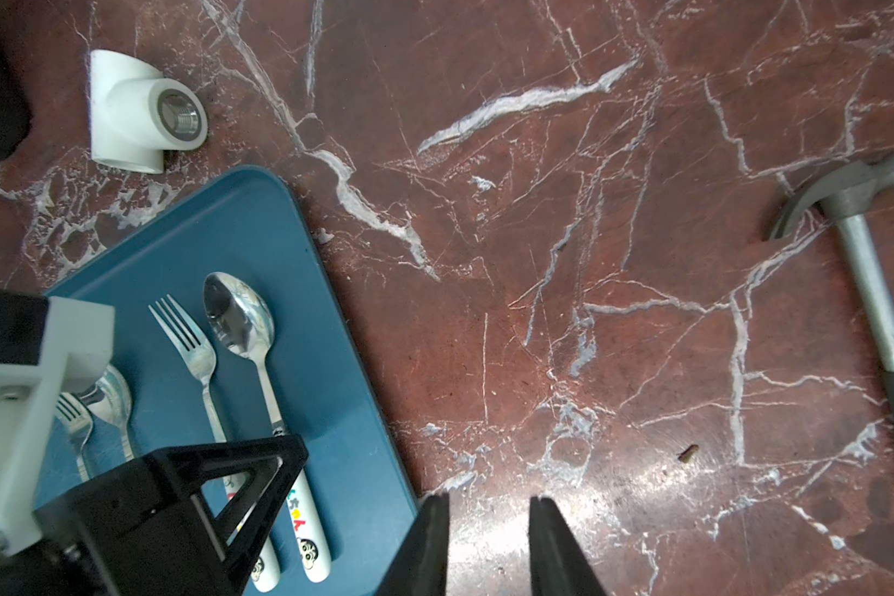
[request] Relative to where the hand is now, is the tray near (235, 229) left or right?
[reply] left
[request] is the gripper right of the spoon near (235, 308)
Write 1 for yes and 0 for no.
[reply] 1
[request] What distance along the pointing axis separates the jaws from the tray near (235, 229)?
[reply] 17.4 centimeters
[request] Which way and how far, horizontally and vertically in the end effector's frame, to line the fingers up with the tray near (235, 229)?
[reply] left: 16.8 centimeters / up: 2.3 centimeters
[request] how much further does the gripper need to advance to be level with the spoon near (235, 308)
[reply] 13.3 centimeters
